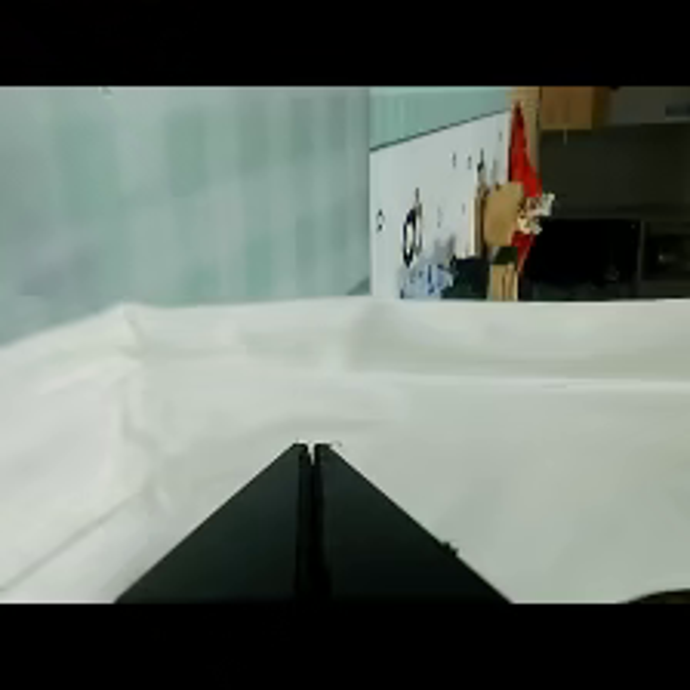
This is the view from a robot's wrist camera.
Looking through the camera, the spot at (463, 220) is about 111.5 cm away.
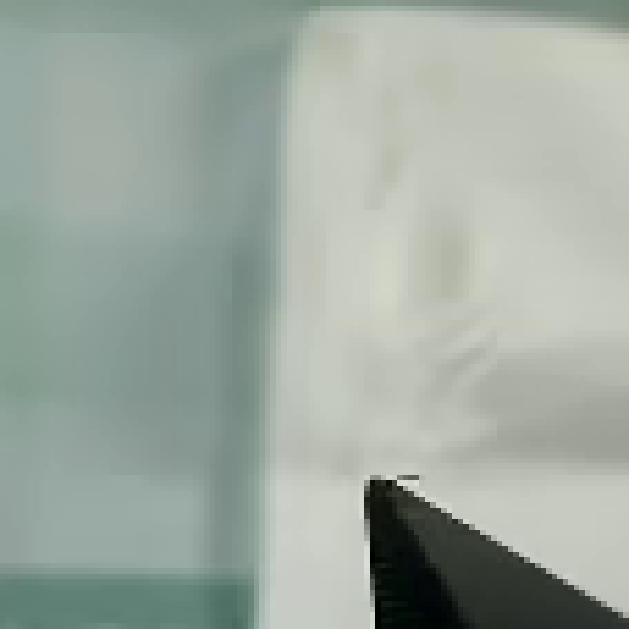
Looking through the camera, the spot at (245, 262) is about 26.7 cm away.
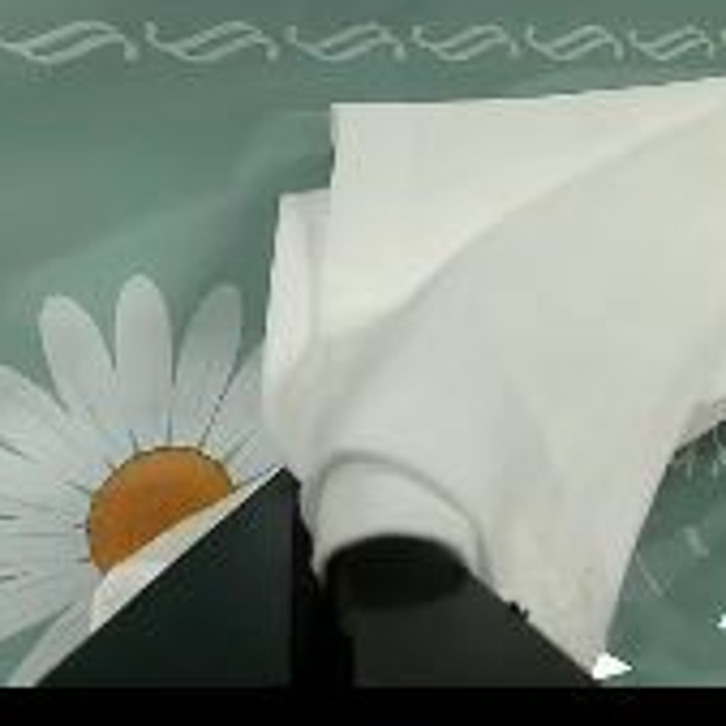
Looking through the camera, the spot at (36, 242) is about 22.9 cm away.
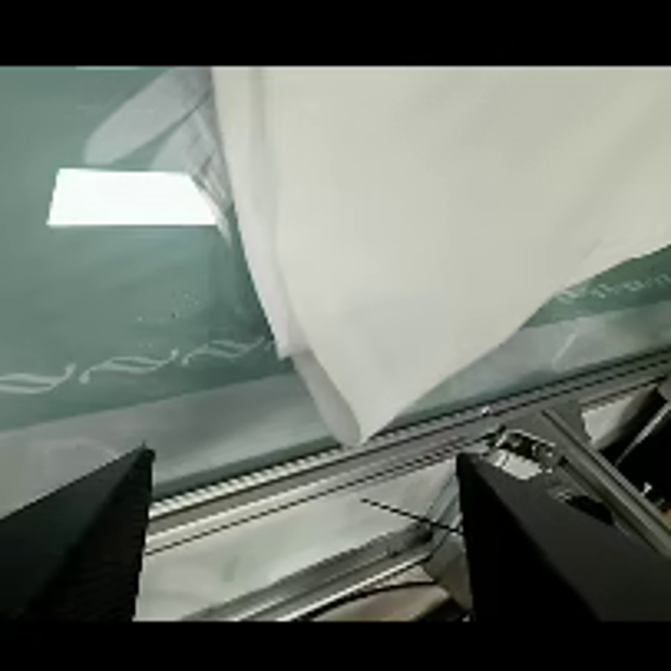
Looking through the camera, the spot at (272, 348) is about 29.4 cm away.
